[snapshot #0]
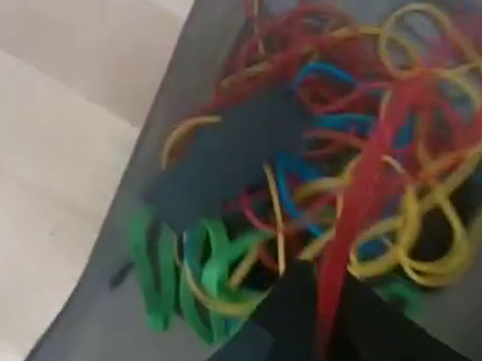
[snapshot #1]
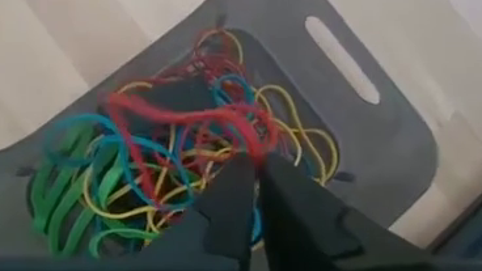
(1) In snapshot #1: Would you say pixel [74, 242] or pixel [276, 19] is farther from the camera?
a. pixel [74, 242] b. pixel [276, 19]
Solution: b
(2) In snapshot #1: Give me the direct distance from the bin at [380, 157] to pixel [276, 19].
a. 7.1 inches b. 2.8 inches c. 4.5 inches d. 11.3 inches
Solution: c
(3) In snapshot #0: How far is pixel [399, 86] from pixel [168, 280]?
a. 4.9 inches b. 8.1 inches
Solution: a
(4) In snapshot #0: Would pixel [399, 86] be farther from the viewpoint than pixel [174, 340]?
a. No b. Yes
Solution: a
